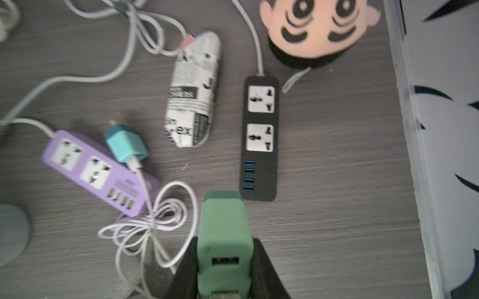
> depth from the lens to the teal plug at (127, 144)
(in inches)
About 8.8 inches from the camera.
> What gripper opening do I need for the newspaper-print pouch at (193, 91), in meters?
Around 0.067 meters across.
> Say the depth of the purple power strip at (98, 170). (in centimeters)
23.2 centimeters or so.
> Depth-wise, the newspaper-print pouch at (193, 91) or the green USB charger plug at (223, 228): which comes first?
The nearer one is the green USB charger plug.
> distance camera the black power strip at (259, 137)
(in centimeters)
About 22.5 centimeters from the camera.
